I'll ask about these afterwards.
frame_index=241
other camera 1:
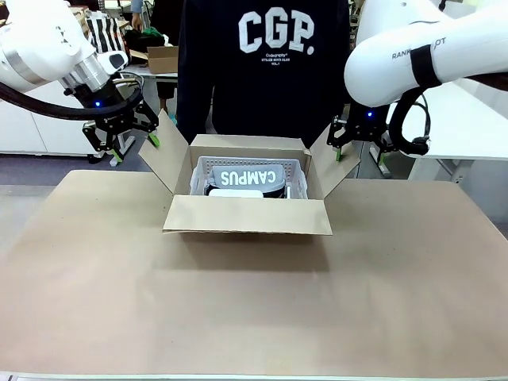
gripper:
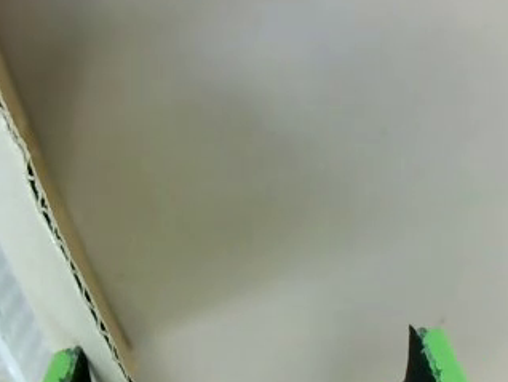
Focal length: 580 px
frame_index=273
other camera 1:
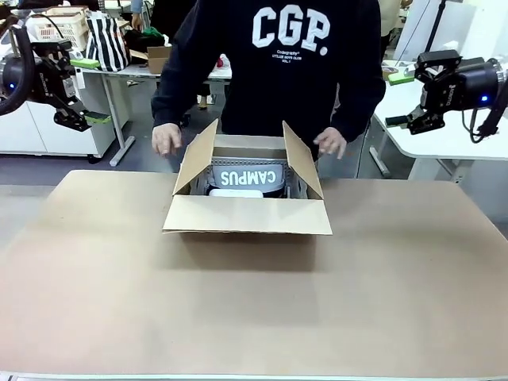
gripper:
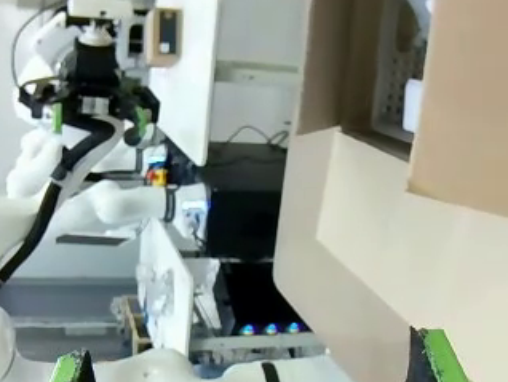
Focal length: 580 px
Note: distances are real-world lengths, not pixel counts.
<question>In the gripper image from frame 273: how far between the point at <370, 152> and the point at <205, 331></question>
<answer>1.694 m</answer>
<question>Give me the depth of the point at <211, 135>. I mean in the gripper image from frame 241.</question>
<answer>0.297 m</answer>
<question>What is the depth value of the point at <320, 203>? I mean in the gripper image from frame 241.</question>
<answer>0.309 m</answer>
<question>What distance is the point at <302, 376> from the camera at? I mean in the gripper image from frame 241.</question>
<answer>0.329 m</answer>
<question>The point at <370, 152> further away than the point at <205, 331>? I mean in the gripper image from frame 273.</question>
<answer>no</answer>
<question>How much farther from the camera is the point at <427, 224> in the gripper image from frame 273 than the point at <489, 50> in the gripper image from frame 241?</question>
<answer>0.142 m</answer>
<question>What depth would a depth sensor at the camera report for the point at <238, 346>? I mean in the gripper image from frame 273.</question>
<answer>1.979 m</answer>
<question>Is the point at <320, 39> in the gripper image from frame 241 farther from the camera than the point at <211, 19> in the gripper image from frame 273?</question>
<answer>no</answer>
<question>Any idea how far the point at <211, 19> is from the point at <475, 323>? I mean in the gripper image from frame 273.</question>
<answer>1.566 m</answer>
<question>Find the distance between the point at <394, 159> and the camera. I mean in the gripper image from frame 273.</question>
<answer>0.491 m</answer>
